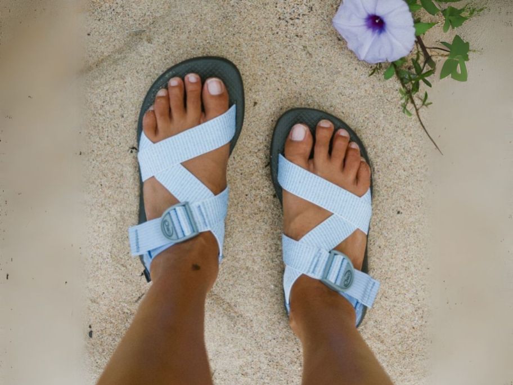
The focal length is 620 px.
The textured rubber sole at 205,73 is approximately 100 millimeters in width.
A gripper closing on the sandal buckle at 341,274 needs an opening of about 32 millimeters.
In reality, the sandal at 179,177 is 99 millimeters wide.
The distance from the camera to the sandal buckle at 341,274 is 630 millimeters.
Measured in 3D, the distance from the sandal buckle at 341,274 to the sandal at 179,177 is 193 millimeters.
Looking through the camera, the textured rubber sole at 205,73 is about 643 millimeters away.
